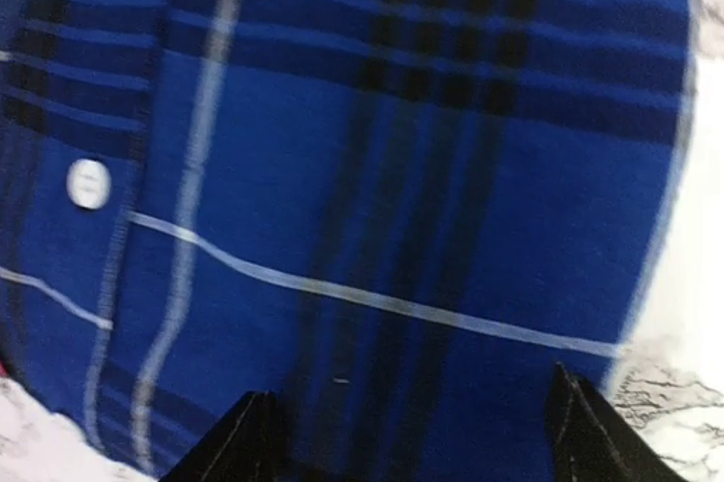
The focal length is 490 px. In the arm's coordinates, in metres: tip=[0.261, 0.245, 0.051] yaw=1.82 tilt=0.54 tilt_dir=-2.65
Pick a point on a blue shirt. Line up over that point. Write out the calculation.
Blue shirt: pixel (359, 77)
Going straight down, the gripper lands at: (417, 386)
Gap right in the picture ~ -0.014 m
Gap up in the picture ~ 0.076 m
Picture right, in the arm's axes = (cos(yaw), sin(yaw)) = (cos(1.82), sin(1.82)) = (-0.247, 0.969)
Picture up, in the arm's axes = (-sin(yaw), cos(yaw)) = (-0.969, -0.247)
Move = gap right * picture right + gap up * picture up = -0.014 * (-0.247, 0.969) + 0.076 * (-0.969, -0.247) = (-0.070, -0.032) m
Goal = tip + move = (0.261, 0.245) + (-0.070, -0.032) = (0.191, 0.213) m
Length of the move = sqrt((-0.070)**2 + (-0.032)**2) = 0.077 m
Lined up before moving (within 0.02 m)? 0.077 >= 0.02, so no
